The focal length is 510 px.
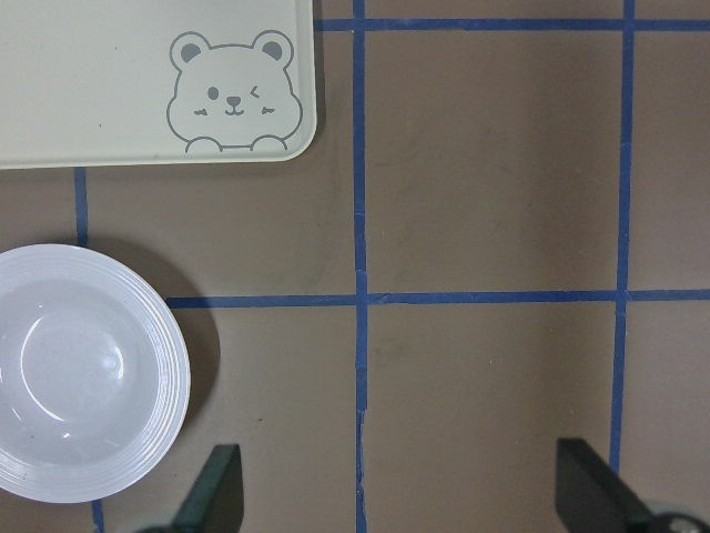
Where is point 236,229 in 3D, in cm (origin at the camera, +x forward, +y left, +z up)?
(45.9, 11.2, 3.0)

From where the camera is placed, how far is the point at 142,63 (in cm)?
44.3

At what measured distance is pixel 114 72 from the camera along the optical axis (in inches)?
17.43

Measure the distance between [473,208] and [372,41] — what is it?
17.2 centimetres

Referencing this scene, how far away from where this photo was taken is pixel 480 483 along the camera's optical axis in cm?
48.7

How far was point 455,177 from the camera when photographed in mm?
462

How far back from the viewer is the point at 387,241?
46.5 centimetres

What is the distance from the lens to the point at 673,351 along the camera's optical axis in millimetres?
482

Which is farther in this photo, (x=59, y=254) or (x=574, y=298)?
(x=574, y=298)

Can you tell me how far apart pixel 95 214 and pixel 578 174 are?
43.4 cm

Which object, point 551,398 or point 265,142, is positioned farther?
point 551,398

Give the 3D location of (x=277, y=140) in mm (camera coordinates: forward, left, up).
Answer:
(452, 74, 108)

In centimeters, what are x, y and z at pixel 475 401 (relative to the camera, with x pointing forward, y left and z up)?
(48.0, -10.6, -13.0)

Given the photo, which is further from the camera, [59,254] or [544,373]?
[544,373]

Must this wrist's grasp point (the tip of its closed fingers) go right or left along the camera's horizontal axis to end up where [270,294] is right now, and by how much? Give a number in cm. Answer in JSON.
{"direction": "left", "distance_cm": 9.4}

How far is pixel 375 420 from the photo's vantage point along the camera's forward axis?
47.8 cm

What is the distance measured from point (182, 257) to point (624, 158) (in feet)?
1.342

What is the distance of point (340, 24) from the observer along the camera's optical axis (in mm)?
447

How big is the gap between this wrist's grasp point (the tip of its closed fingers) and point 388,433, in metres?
0.336

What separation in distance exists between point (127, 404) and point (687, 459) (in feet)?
1.741

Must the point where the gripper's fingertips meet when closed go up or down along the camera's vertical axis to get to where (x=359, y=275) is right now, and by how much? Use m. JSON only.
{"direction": "up", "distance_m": 0.048}

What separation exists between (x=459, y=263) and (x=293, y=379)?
18.6cm

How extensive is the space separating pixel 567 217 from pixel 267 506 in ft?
1.271

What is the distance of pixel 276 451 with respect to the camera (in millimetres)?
478

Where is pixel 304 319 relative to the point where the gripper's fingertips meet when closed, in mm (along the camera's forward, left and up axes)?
(309, 63, 9)
